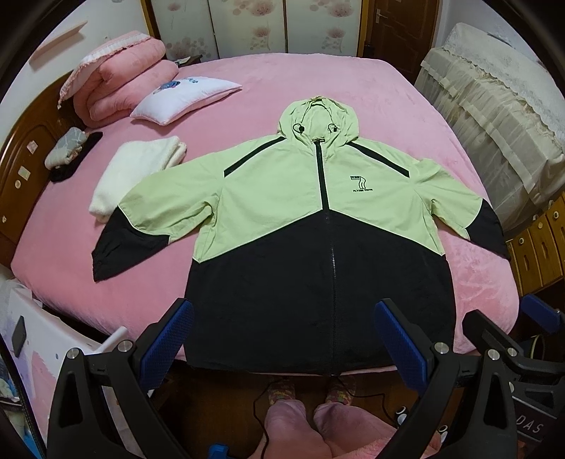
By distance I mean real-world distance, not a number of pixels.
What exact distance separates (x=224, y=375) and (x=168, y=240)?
2.380 ft

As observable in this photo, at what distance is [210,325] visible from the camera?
35.4 centimetres

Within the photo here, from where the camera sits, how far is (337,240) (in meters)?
0.416

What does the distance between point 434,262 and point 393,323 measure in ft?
1.338

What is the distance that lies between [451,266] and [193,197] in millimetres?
598

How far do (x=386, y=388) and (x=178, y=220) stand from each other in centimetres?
102.3

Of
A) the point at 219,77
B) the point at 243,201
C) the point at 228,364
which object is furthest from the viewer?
the point at 219,77

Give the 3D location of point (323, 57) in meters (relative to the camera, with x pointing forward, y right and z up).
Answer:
(1.031, 0.284, 1.199)

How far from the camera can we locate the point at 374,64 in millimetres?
983

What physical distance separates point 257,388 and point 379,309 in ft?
3.090

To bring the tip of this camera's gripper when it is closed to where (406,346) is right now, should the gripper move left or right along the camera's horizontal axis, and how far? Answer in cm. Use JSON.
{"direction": "right", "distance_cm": 5.1}

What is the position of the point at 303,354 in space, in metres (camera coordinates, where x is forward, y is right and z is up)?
(0.330, 0.039, -0.193)

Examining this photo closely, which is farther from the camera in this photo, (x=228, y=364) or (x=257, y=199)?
(x=257, y=199)

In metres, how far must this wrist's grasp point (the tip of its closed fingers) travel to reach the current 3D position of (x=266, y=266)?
0.271

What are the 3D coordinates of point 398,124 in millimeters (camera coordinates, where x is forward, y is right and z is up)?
(611, 418, 410)

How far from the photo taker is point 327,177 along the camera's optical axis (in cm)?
50.1

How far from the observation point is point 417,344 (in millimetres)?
65

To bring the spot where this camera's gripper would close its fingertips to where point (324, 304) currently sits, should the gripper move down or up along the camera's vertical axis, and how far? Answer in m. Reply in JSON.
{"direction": "down", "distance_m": 0.078}

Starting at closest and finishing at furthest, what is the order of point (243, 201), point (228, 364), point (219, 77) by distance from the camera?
point (228, 364)
point (243, 201)
point (219, 77)

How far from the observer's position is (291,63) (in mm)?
954

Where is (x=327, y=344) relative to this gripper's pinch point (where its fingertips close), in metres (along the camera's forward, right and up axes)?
(0.204, 0.080, -0.142)

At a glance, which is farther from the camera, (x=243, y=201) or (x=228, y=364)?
(x=243, y=201)

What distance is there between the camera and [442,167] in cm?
48.1

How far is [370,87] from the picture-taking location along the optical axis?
76.6cm

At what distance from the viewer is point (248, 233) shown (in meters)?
0.432

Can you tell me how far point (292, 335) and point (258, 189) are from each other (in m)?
0.313

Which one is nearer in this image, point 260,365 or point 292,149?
point 260,365
